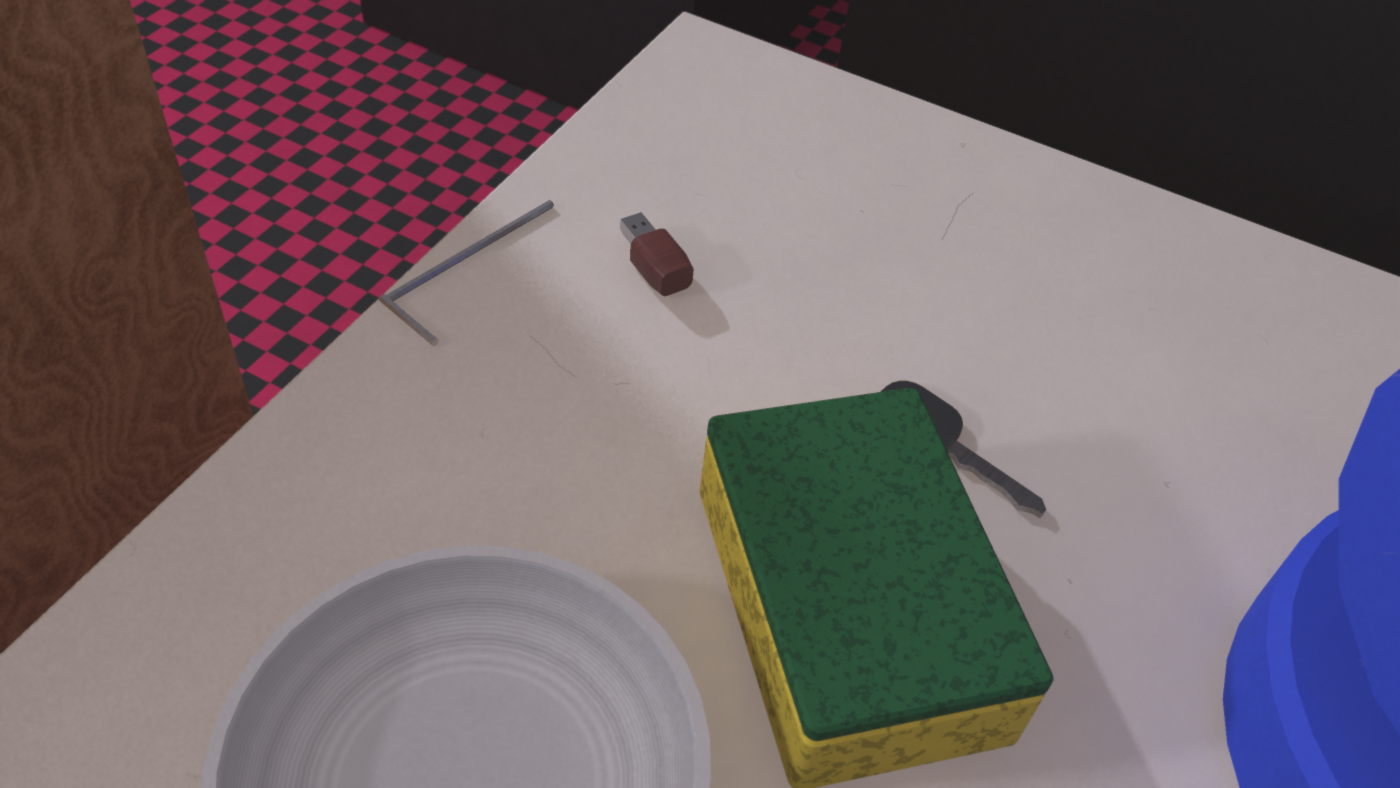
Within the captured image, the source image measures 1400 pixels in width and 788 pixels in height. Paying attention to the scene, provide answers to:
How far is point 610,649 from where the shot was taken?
1.017ft

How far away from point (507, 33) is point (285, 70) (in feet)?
0.952

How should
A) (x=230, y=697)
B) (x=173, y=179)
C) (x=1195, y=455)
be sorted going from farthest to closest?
(x=173, y=179) > (x=1195, y=455) > (x=230, y=697)

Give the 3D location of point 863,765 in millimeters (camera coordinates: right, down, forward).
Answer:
(39, 88, 298)

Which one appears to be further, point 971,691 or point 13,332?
point 13,332

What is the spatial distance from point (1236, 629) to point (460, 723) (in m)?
0.208

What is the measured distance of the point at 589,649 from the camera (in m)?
0.312

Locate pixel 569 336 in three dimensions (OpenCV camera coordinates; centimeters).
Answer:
(-4.1, -1.8, 39.5)

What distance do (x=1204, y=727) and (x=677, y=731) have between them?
0.138m

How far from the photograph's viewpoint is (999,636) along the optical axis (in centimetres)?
29.6

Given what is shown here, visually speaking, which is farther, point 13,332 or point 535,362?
point 13,332

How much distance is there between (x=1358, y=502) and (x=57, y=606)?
31.1 cm

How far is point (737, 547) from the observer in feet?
1.049

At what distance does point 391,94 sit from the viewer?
156.7 cm

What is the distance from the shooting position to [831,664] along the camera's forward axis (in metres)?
0.288

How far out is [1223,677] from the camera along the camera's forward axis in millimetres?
332

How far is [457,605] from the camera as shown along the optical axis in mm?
315

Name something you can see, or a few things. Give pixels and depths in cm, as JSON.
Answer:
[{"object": "hex key", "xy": [449, 264], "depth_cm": 40.9}, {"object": "sponge", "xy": [866, 588], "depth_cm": 30.2}]
